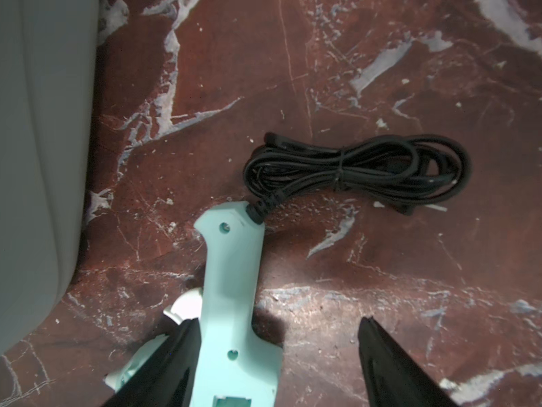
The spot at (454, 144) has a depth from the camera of 10.8 centimetres.
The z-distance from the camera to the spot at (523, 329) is 11.5 centimetres.
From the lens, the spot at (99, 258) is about 16.0 centimetres away.
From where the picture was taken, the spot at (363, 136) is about 12.1 centimetres away.
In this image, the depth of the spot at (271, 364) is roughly 12.8 centimetres.
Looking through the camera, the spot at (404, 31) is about 11.2 centimetres away.
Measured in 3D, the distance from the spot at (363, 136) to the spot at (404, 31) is 5.2 centimetres.
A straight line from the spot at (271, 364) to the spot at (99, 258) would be 13.1 centimetres long.
